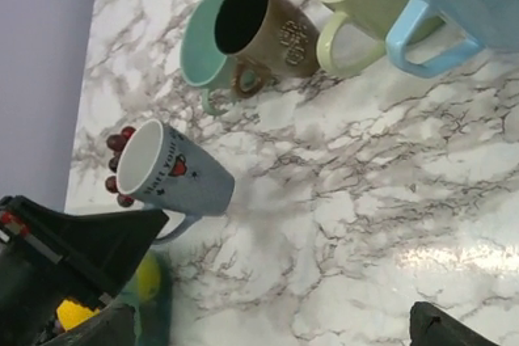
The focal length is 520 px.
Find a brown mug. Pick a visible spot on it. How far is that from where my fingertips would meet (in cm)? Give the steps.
Where the fingertips would meet: pixel (270, 314), depth ≈ 14.9 cm
Brown mug: pixel (264, 30), depth ≈ 39.9 cm
Ahead = object depth - fingertip depth = 39.9 - 14.9 = 25.0 cm
Right of the fingertips ≈ -1.5 cm
Down from the fingertips ≈ -18.7 cm
Total distance = √(ahead² + right² + down²) = √(25.0² + (-1.5)² + (-18.7)²) = 31.3 cm
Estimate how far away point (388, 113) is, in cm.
41.1
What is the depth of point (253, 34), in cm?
45.4
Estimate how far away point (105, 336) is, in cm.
12.4
